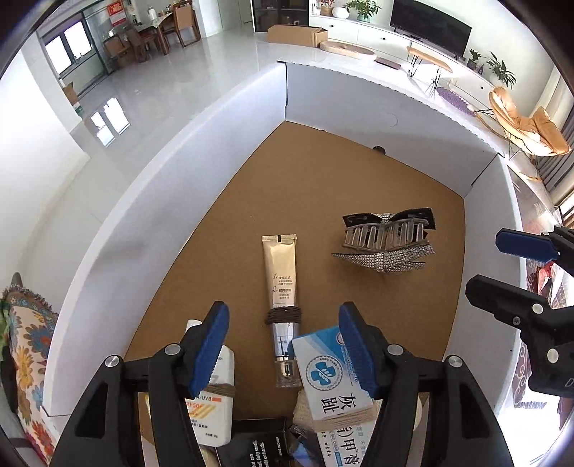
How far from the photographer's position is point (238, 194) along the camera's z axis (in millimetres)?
233

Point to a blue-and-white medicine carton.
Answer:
[330, 374]

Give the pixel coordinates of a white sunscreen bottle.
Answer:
(212,402)

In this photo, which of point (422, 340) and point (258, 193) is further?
point (258, 193)

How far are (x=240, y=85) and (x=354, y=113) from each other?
143mm

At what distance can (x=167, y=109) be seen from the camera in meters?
1.417

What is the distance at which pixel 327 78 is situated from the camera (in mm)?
204

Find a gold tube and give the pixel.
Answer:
(280, 273)

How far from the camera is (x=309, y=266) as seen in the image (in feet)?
0.665

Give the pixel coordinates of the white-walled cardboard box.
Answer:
[215, 151]

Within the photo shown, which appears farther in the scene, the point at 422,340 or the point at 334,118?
the point at 334,118

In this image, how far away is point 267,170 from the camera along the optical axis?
24.5 cm

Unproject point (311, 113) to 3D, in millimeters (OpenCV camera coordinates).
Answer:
(37, -183, 258)

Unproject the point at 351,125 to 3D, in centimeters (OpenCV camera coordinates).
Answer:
(9.0, -16.2, 25.0)

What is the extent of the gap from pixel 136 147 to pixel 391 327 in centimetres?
179.0

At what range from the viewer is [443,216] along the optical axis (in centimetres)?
22.5

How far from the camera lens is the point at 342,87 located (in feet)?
0.679

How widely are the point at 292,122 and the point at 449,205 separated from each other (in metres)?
0.248

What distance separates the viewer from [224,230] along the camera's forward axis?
0.713 feet

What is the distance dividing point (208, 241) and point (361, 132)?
233mm
